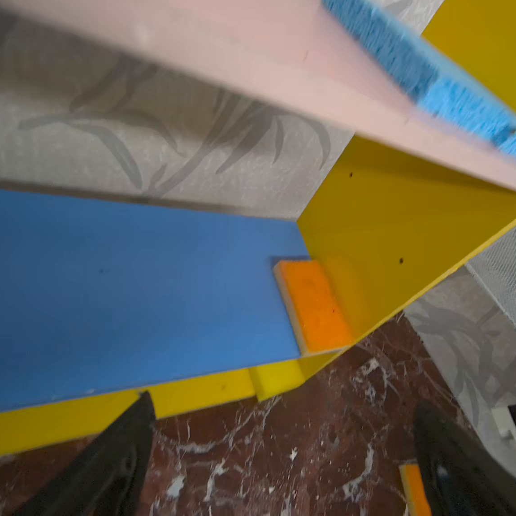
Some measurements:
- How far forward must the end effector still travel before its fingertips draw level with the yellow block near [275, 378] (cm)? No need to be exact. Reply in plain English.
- The axial distance from the jaws to the yellow block near [275, 378] is 25 cm.
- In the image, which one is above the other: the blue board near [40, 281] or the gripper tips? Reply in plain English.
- In the image, the blue board near [40, 281] is above the gripper tips.
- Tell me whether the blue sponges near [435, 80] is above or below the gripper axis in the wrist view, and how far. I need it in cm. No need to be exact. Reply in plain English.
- The up/down move of the end effector in its own frame that lines it up with the blue sponges near [435, 80] is 9 cm up.
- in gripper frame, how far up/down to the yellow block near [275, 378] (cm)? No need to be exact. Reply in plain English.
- For the arm to point straight at the yellow block near [275, 378], its up/down shift in the gripper's frame is 26 cm down.
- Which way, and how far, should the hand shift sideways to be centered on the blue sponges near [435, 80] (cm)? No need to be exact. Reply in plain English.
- To be in line with the blue sponges near [435, 80], the fingertips should slide 7 cm right.
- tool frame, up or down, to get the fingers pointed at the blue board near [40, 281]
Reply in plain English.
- In the gripper's own frame, pointing straight at the blue board near [40, 281] requires the gripper to move down.
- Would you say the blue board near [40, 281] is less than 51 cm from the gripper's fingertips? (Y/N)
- Y
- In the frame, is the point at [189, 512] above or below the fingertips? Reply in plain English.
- The point at [189, 512] appears below the fingertips in the frame.
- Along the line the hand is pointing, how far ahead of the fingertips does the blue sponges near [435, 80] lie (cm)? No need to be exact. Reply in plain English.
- To be level with the blue sponges near [435, 80], the gripper must still advance 9 cm.
